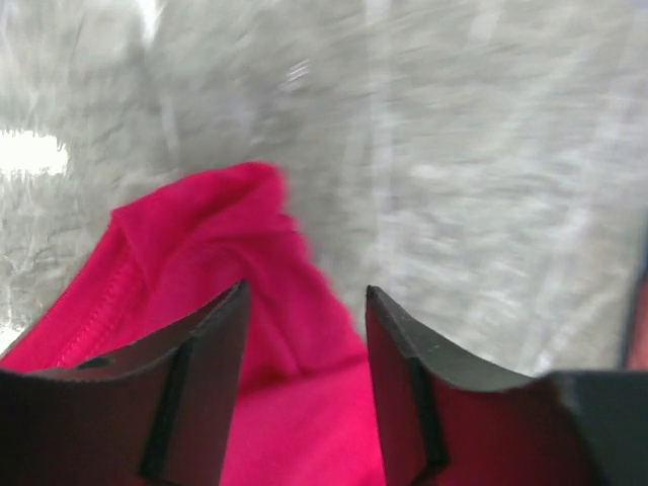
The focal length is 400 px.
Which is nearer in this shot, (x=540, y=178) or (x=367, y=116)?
(x=367, y=116)

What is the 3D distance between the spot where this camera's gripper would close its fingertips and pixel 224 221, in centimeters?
4.6

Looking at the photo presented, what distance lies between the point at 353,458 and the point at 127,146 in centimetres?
19.2

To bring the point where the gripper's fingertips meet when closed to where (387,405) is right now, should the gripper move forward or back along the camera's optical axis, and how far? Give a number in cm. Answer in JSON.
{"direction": "back", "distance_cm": 5.3}

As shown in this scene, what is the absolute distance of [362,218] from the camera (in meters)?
0.20

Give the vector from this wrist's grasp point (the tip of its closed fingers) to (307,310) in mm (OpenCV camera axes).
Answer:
(-1, 13, 40)

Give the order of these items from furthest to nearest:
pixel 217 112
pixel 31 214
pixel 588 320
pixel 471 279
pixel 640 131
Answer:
pixel 588 320, pixel 640 131, pixel 471 279, pixel 217 112, pixel 31 214

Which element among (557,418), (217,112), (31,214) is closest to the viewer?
(557,418)

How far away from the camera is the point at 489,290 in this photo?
0.27 metres

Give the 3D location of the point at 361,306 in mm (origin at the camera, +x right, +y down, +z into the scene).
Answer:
(22, 33, 217)

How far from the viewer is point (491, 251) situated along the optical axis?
0.26m

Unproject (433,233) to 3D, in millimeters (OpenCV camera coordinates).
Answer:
(65, -7, 230)

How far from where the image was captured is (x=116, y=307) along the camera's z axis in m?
0.15

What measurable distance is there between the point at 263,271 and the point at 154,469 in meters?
0.11

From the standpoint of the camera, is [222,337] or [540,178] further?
[540,178]

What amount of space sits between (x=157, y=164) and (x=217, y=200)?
27mm

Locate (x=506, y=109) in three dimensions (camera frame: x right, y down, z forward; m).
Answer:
(0.111, -0.082, 0.236)

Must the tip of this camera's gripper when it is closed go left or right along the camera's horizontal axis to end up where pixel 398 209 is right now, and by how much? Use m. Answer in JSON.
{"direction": "right", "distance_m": 0.047}

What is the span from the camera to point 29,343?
14.4 centimetres

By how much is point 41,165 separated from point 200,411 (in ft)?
0.35

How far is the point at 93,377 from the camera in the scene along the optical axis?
60 millimetres

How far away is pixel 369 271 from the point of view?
0.21 m

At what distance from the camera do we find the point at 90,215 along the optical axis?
5.80 inches

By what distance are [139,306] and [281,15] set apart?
0.13 meters

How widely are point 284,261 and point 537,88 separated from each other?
195 millimetres

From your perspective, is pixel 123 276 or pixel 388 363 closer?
pixel 388 363

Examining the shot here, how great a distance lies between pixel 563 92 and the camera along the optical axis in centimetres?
25.7
